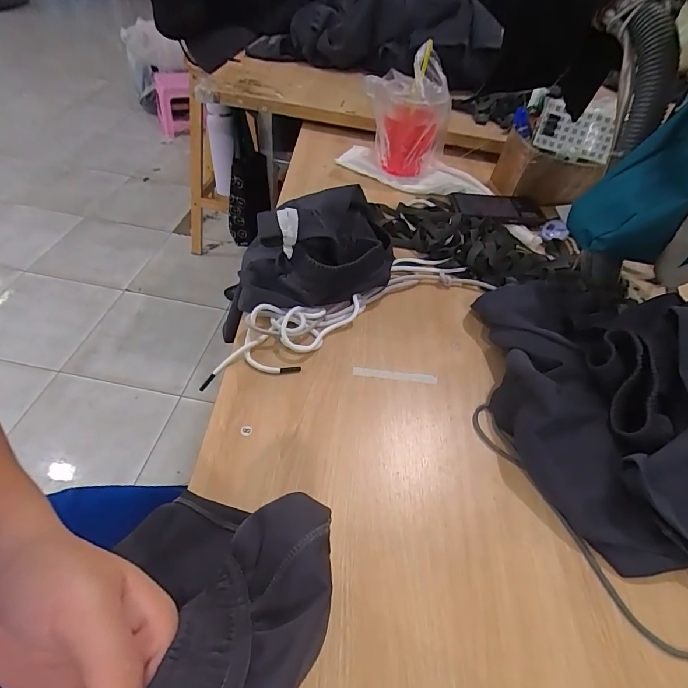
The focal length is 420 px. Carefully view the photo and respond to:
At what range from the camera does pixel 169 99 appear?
95.37 inches

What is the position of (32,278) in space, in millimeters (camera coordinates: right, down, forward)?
(-1190, -249, 1591)

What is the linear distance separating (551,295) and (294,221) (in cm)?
33.6

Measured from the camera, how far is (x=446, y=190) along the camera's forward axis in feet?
2.490

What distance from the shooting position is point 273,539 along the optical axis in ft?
0.767

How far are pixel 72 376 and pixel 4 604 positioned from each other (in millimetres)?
1367

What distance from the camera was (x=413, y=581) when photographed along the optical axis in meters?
0.343

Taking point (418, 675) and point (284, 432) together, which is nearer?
point (418, 675)

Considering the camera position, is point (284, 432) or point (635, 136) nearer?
point (284, 432)

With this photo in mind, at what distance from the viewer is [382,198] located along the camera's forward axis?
747 mm

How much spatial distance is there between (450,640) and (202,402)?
1.109 meters

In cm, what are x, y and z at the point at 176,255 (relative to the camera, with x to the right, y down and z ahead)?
(-72.4, -38.3, 180.2)

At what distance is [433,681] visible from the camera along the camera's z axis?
301 millimetres

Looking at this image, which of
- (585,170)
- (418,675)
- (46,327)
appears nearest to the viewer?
(418,675)

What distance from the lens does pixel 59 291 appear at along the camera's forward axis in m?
1.563

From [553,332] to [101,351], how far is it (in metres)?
1.388

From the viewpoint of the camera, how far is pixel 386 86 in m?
0.703

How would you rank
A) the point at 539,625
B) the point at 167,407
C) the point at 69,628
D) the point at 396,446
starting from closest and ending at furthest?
the point at 69,628 < the point at 539,625 < the point at 396,446 < the point at 167,407

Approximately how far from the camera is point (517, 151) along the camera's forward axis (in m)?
0.743

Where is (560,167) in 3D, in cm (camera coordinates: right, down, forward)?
(37.5, -30.6, 72.0)

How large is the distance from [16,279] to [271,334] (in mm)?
1609

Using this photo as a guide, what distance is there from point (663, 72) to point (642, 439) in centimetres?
38.3

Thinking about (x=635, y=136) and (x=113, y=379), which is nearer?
(x=635, y=136)
